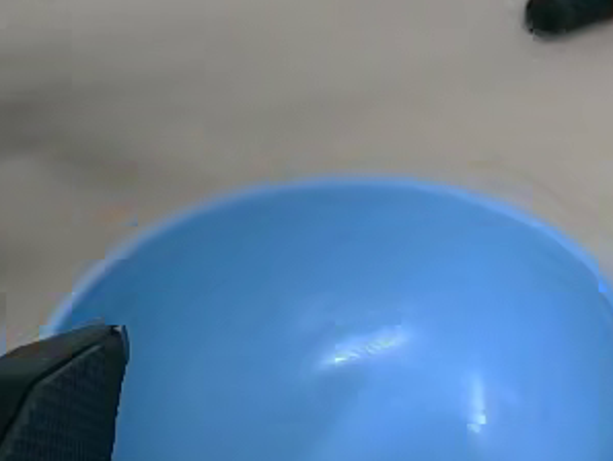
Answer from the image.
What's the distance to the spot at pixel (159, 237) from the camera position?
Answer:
8.2in
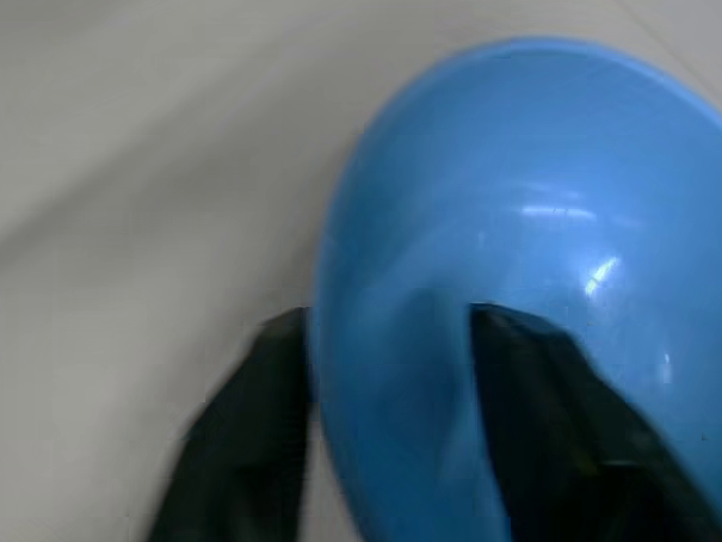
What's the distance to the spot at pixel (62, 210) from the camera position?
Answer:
4.7in
